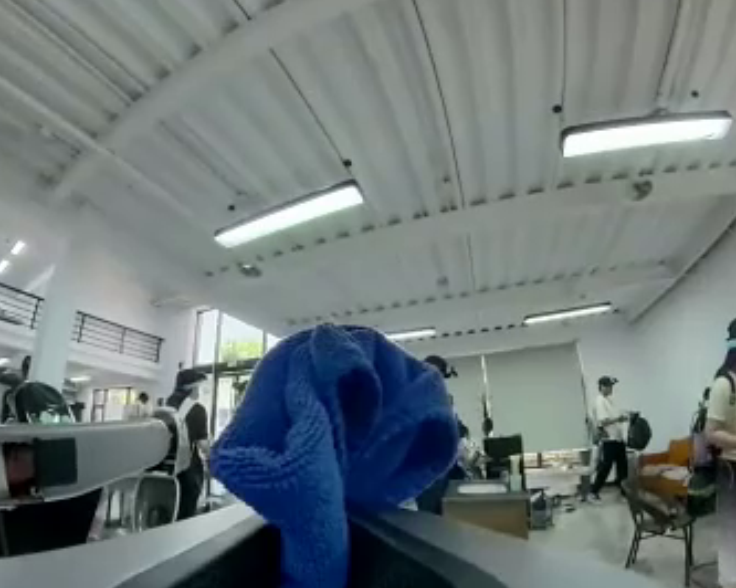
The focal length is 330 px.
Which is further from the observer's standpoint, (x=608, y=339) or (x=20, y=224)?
(x=608, y=339)

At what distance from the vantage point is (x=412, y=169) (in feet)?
8.055

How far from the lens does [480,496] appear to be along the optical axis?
167.3 cm

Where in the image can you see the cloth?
(330, 452)

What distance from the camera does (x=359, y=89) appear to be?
1.819 m

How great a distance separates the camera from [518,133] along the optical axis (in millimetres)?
2152

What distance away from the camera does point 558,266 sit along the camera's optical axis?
3.923m

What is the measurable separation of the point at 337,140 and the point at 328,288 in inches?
89.72

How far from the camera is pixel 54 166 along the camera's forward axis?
5.920 ft

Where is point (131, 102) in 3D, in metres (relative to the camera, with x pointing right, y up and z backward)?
(-1.384, 1.218, -1.596)

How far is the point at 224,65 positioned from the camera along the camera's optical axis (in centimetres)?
142.8

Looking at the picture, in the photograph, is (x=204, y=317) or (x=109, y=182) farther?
(x=204, y=317)

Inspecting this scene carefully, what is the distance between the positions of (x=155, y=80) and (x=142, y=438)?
86.39 inches

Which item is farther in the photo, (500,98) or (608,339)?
(608,339)

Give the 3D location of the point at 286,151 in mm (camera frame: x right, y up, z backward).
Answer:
(-540, 995, -2179)

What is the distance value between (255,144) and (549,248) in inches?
123.62

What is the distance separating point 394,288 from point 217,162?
269.5 centimetres

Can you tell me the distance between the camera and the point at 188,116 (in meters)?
1.778
